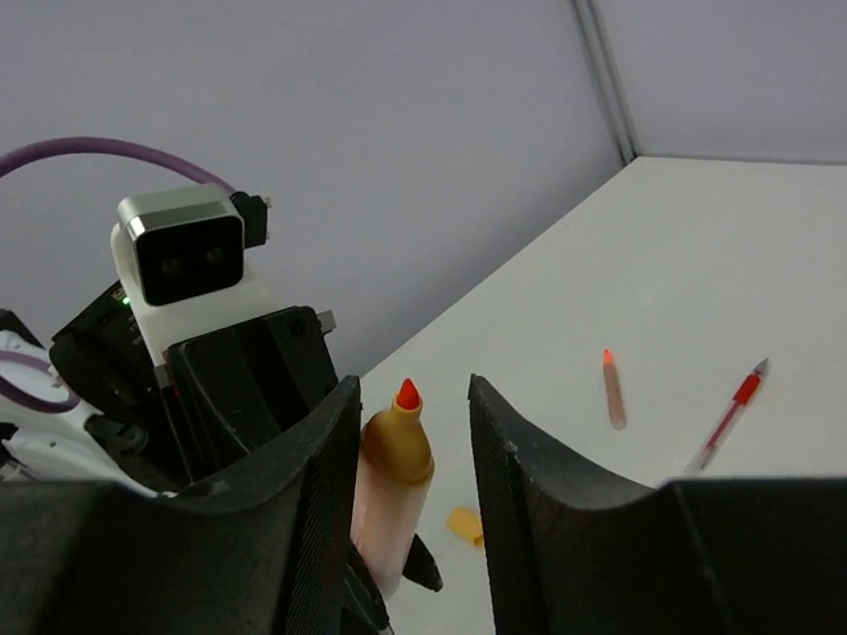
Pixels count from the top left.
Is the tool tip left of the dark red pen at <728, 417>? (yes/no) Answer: yes
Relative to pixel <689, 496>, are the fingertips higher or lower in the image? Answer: The fingertips are higher in the image.
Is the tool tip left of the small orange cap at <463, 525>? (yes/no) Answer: yes
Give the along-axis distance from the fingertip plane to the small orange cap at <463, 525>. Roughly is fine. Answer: Roughly 3 inches.
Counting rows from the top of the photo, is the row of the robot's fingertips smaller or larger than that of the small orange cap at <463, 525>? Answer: The row number is smaller for the robot's fingertips.
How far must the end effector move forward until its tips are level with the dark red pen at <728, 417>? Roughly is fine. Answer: 5 inches in the pointing direction.
